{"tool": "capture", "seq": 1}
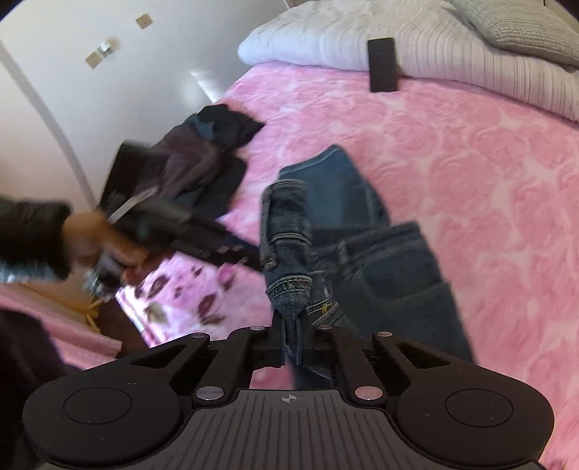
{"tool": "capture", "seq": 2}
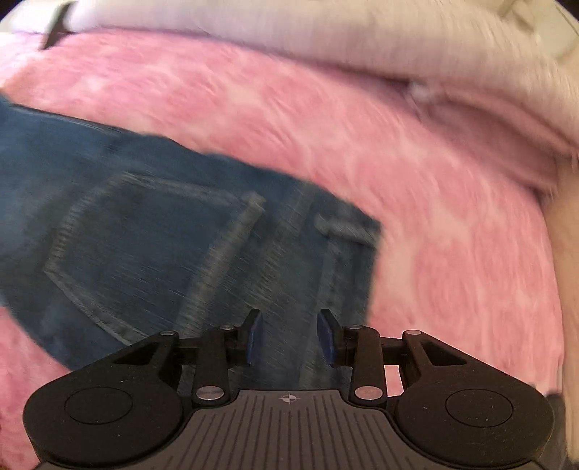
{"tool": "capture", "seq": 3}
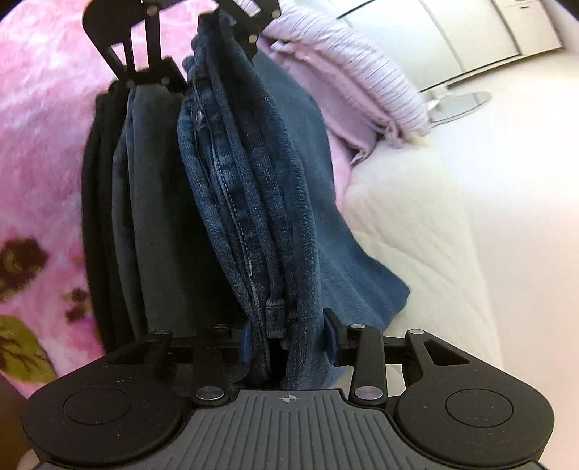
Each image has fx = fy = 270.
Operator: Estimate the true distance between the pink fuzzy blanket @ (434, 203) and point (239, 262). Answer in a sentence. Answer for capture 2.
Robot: My estimate is 28.7 cm.
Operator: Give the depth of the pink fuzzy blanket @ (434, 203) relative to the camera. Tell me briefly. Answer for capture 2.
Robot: Roughly 33.9 cm.
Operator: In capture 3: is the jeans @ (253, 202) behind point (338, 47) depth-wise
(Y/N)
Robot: N
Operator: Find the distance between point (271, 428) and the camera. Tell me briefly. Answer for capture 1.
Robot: Around 4.8 cm.
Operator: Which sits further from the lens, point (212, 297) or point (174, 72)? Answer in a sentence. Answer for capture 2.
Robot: That would be point (174, 72).
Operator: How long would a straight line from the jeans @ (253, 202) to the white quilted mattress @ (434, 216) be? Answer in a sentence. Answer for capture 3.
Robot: They're about 52.2 cm apart.
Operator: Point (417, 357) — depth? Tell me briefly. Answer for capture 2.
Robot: 7.0 cm, roughly.
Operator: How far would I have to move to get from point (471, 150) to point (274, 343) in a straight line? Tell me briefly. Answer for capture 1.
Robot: approx 49.5 cm
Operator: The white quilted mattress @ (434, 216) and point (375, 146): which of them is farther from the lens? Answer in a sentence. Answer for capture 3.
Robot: I think point (375, 146).
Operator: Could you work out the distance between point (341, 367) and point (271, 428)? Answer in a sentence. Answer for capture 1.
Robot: It comes to 2.9 cm.
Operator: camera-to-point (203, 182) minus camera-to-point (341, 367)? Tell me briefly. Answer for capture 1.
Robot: 43.3 cm farther.
